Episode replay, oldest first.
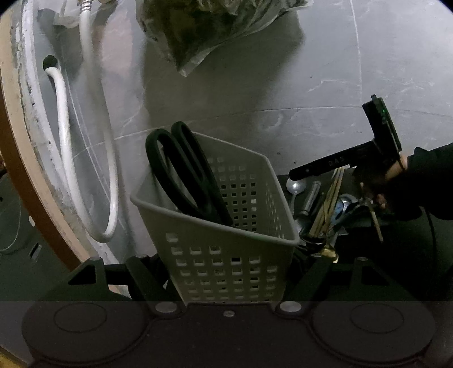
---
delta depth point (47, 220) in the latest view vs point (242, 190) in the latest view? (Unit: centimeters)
around 14 centimeters

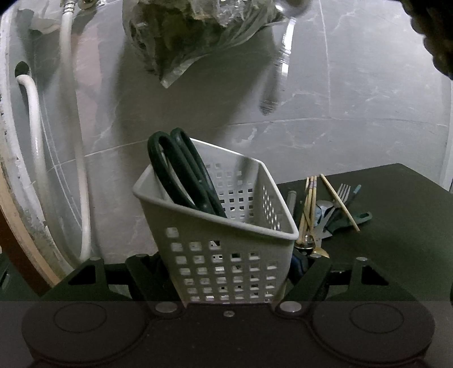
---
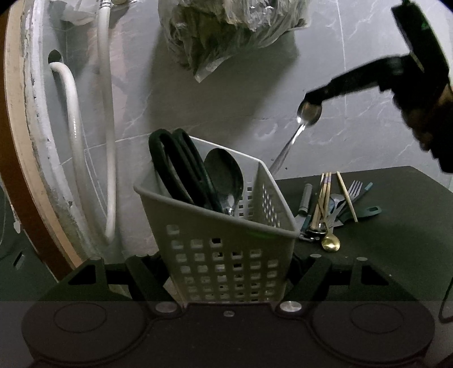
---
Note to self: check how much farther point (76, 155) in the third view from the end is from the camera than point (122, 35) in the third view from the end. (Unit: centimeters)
around 9 centimeters

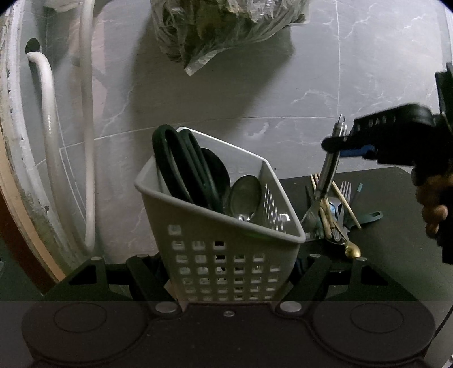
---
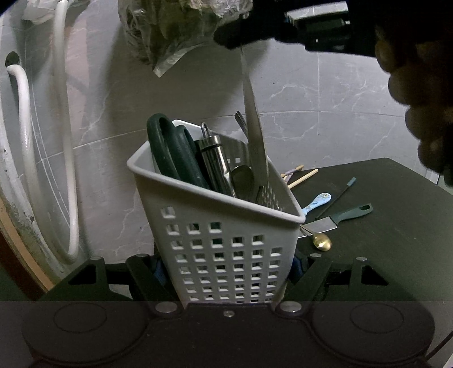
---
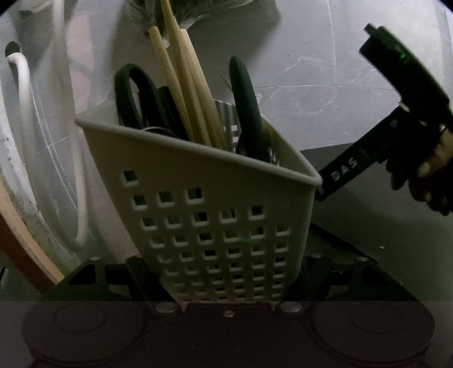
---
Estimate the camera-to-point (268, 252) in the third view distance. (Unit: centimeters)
around 10 centimeters

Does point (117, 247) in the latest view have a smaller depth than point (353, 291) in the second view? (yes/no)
no

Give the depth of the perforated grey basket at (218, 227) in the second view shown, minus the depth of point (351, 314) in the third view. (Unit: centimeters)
5 centimeters

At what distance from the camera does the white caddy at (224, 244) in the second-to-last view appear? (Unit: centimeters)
around 9 centimeters

